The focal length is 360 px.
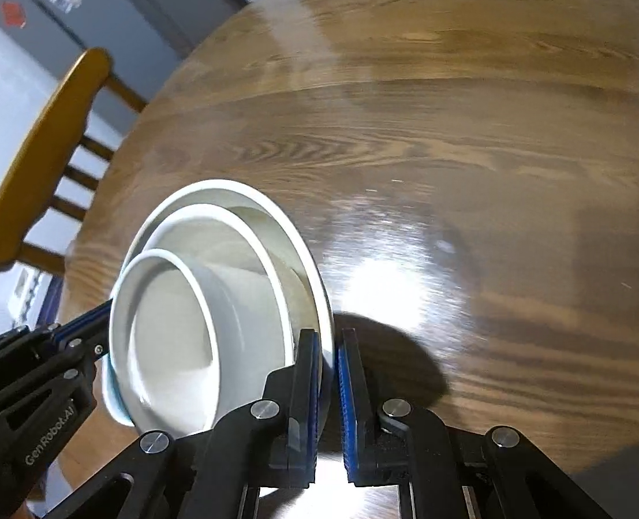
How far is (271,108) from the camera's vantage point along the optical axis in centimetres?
35.1

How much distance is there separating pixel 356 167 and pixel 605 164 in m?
0.197

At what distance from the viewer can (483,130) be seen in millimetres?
240

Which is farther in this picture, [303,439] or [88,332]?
[88,332]

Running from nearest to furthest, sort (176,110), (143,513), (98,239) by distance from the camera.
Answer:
(143,513), (98,239), (176,110)

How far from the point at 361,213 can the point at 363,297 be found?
0.209ft

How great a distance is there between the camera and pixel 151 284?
0.526 feet

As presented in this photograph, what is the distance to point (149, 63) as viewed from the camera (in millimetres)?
1076

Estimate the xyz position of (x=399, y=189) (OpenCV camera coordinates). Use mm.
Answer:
(59, -51, 252)

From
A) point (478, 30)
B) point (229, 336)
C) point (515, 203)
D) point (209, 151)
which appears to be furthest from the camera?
point (209, 151)

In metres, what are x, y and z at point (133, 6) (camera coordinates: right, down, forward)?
(-0.599, -0.801, 0.807)

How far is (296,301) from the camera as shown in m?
0.132

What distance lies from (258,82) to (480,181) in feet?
0.947

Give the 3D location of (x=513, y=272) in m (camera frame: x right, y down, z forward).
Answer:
(0.119, 0.009, 0.196)

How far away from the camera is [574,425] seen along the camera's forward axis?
0.147m

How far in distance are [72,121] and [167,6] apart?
30.13 inches

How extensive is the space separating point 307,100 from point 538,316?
0.928 ft

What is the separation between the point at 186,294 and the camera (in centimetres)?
15.8

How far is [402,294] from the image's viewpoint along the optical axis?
0.728 ft

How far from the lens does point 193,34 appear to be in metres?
1.052

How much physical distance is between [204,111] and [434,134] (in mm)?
295

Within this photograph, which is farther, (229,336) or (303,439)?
(229,336)

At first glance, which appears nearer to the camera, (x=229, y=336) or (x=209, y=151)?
(x=229, y=336)
